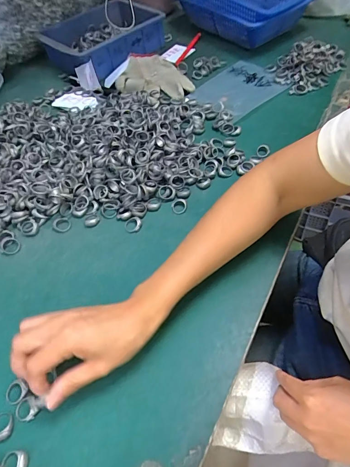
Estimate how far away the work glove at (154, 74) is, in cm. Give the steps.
Endpoints: (116, 79), (194, 90)
Real size ≈ 16.3 cm
Apparent size = √((194 − 116)² + (90 − 79)²) = 79 px
Focal length ≈ 330 px
Distance = focal length × real size ÷ apparent size = 330 × 16.3 ÷ 79 = 68.1 cm
